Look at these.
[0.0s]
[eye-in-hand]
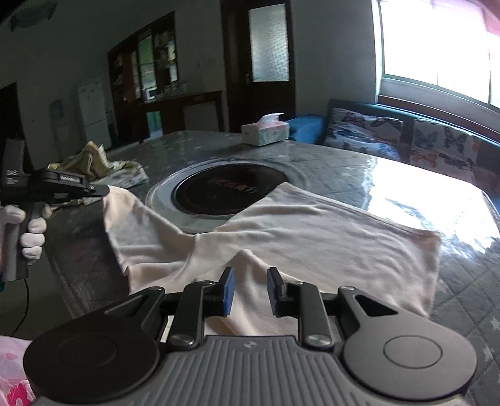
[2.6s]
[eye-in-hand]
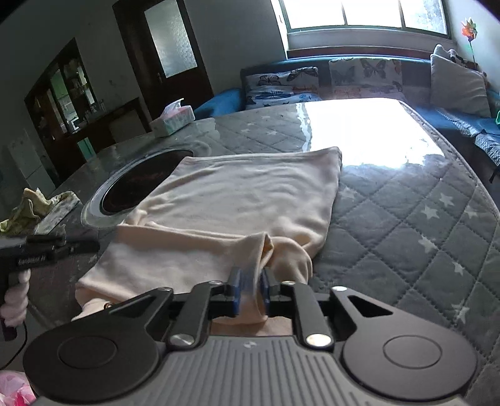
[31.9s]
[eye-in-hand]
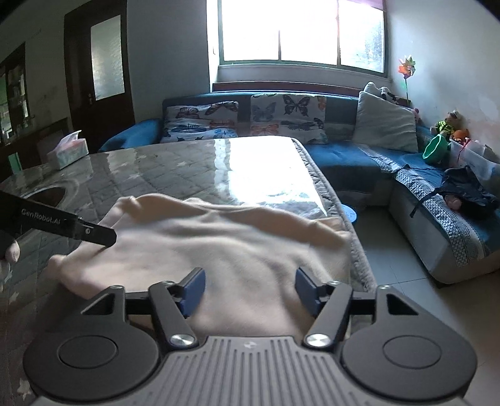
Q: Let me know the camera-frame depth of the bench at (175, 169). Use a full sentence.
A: The range from the camera to the bench at (175, 169) is 42.7 centimeters.
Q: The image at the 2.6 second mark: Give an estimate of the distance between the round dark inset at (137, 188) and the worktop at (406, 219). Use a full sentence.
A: A straight line from the round dark inset at (137, 188) to the worktop at (406, 219) would be 45.8 centimeters long.
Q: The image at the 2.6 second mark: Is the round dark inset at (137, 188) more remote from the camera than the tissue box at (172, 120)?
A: no
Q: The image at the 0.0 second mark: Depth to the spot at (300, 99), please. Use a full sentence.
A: From the lens, the spot at (300, 99) is about 197.4 centimeters away.
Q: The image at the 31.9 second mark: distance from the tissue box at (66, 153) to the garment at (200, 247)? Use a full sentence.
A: The tissue box at (66, 153) and the garment at (200, 247) sit about 63.6 centimeters from each other.
